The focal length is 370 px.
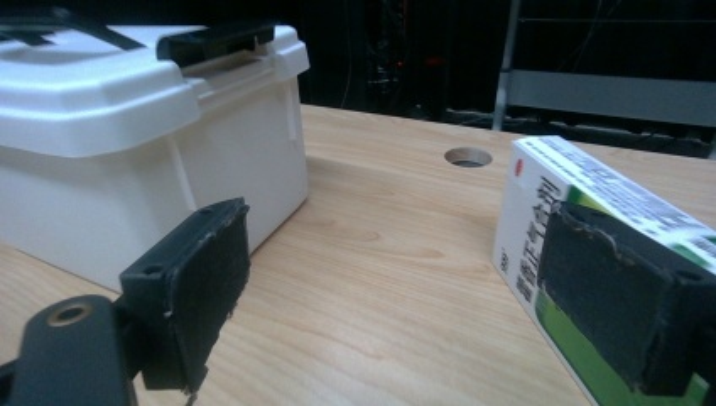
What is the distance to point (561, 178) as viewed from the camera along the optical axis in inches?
6.71

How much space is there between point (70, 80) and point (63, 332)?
14.2 centimetres

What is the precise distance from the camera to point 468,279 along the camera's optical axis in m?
0.244

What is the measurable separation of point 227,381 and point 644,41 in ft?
5.782

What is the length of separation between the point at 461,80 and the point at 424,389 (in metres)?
1.639

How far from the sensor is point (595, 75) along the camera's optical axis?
138.1 centimetres

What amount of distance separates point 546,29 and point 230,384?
1.670 m

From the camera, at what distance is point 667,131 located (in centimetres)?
144.5

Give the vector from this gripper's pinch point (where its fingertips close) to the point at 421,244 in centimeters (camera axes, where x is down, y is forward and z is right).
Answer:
(2.5, 16.5, 3.9)

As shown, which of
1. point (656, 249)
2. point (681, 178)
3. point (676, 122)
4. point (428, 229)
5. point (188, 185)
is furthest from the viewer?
point (676, 122)

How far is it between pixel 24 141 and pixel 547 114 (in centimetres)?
179.6

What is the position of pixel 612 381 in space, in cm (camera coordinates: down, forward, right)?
(7.5, 15.2, 10.6)

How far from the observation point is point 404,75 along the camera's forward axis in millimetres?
1730

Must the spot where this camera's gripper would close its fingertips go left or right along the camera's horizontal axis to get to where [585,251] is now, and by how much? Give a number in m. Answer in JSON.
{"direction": "right", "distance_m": 0.041}

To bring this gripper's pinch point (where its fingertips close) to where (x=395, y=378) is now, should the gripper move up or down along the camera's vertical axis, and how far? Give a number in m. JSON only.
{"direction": "down", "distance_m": 0.084}

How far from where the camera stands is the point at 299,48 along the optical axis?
0.856ft

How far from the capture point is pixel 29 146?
0.166 metres

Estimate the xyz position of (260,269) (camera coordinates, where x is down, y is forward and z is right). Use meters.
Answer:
(0.048, 0.263, -0.069)

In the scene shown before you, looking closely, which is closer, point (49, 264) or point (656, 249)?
point (656, 249)

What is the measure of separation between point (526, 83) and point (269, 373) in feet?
5.308

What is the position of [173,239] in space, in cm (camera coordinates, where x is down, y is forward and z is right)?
(0.7, 7.5, -3.8)

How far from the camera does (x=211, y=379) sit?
19.3 centimetres

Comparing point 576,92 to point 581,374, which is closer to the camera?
point 581,374

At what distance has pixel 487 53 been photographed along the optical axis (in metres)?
1.538

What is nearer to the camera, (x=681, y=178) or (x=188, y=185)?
(x=188, y=185)

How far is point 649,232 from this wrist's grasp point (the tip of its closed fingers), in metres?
0.098

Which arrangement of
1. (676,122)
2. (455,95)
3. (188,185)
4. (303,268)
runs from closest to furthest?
(188,185), (303,268), (676,122), (455,95)
